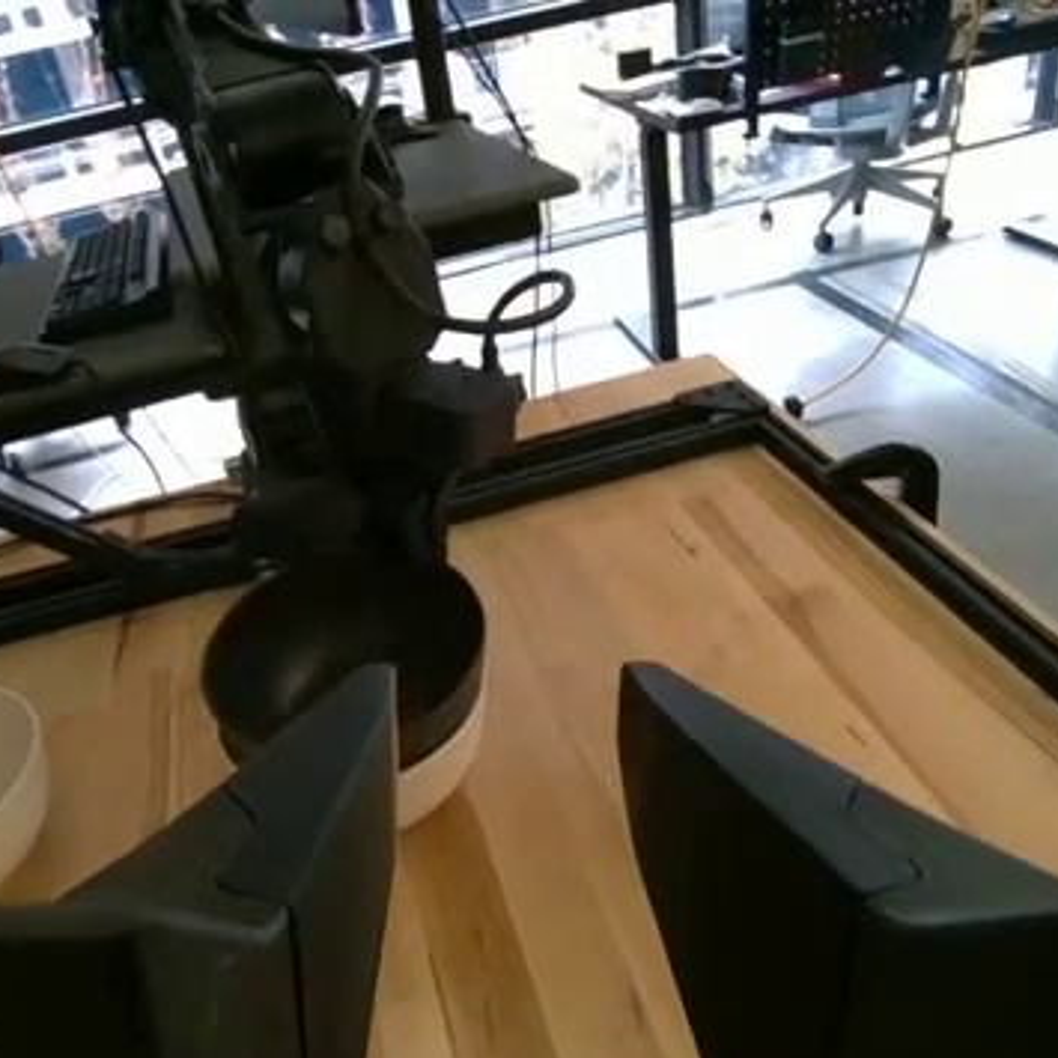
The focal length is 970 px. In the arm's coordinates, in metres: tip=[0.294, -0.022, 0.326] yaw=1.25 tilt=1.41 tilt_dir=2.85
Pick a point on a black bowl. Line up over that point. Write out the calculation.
Black bowl: pixel (338, 615)
Spot straight below the gripper: below the picture
Offset right in the picture ≈ -0.103 m
Offset up in the picture ≈ 0.371 m
Picture right, in the arm's axes = (cos(yaw), sin(yaw)) = (cos(1.25), sin(1.25)) = (0.315, 0.949)
Picture up, in the arm's axes = (-sin(yaw), cos(yaw)) = (-0.949, 0.315)
Move = offset right × picture right + offset up × picture up = -0.103 × (0.315, 0.949) + 0.371 × (-0.949, 0.315) = (-0.385, 0.019) m
New position = tip + move = (0.294, -0.022) + (-0.385, 0.019) = (-0.091, -0.003) m
Distance to move = √((-0.385)² + 0.019²) = 0.385 m
Lined up before moving (within 0.02 m)? 0.385 ≥ 0.02, so no
